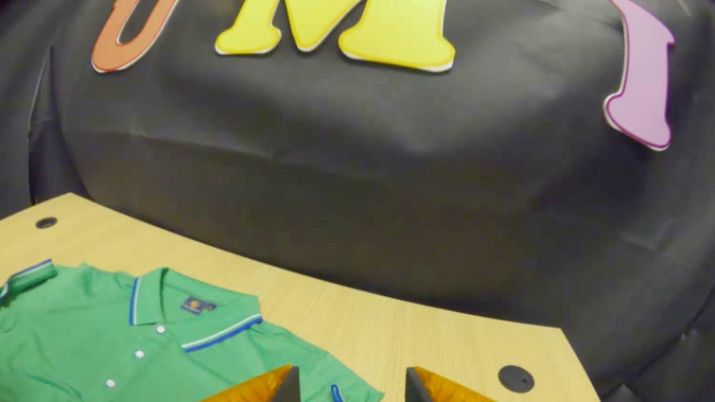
> Would you say point [416, 26] lies more than 140 millimeters from where the camera is?
yes
> how far point [497, 171] from point [416, 26]
about 242 millimeters
> dist point [415, 44] to point [182, 373]?
about 499 millimeters
> Which is the more distant of point [274, 113] and point [415, 44]?
point [274, 113]
> What distance separates point [182, 373] from the camera?
about 210 millimeters
> What's the distance to point [312, 125] from the camera position?
about 391 millimeters
> I'd like to know the distance between point [208, 297] and point [274, 113].
about 297 millimeters
